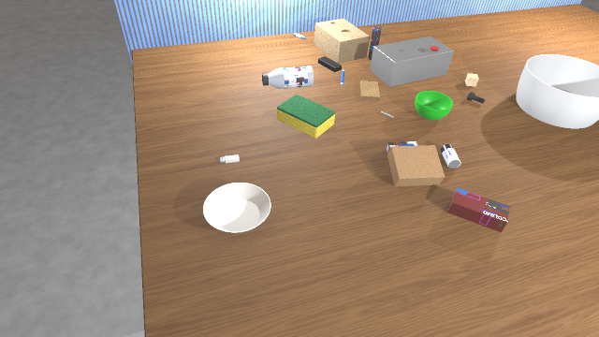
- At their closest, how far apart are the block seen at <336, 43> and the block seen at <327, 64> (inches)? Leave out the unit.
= 0.7
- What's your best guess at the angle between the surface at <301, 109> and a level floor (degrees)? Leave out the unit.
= 0
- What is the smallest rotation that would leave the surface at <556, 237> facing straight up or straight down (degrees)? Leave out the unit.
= 0
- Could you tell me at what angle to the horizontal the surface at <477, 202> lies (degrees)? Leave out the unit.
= 0
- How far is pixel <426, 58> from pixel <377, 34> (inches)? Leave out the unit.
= 6.3
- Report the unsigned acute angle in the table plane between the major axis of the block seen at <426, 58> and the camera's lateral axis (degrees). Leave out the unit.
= 24
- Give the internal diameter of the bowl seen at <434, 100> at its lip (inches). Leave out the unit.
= 3.2
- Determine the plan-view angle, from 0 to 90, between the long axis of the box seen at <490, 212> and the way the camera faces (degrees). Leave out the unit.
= 64
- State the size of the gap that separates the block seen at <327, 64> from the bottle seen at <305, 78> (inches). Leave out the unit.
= 3.4
